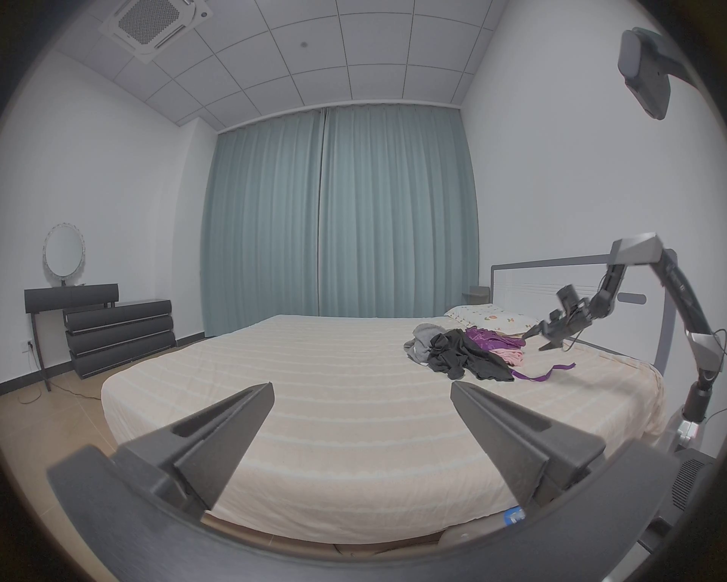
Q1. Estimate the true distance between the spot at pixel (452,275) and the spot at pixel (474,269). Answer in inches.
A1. It's about 10.1 inches.

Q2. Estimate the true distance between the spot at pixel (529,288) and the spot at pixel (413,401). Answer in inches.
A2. It's about 48.2 inches.

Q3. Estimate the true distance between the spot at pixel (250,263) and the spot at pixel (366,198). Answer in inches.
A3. It's about 58.0 inches.

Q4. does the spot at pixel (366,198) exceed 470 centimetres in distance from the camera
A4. No.

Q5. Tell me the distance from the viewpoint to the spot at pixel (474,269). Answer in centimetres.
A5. It's about 191.3 centimetres away.

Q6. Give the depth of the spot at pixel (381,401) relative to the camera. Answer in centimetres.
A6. Around 48.9 centimetres.

